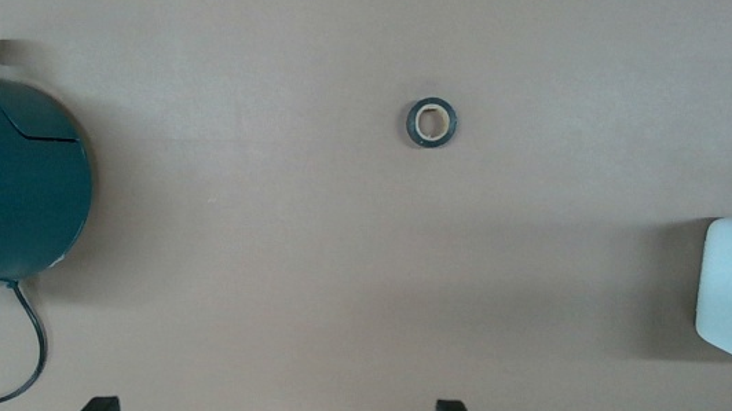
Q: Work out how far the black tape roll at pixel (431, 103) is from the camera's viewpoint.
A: About 0.566m.
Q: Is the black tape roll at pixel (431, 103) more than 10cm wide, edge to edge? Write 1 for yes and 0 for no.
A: 0
